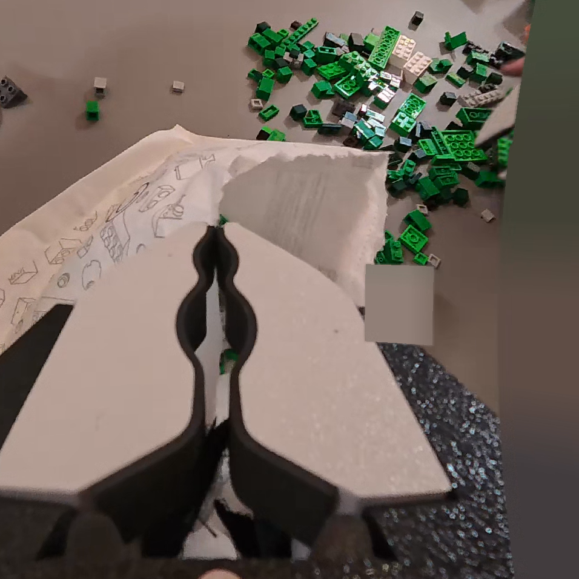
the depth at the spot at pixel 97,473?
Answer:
~6.4 cm.
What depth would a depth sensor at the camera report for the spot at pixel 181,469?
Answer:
~7.0 cm.
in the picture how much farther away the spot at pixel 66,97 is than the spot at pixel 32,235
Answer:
~5.9 cm.
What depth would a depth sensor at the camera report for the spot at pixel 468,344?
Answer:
~33.4 cm.
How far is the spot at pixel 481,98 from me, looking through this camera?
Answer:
~45.3 cm.
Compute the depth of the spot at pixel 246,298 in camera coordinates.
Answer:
~9.8 cm.
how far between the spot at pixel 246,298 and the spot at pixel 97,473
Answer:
~4.5 cm.
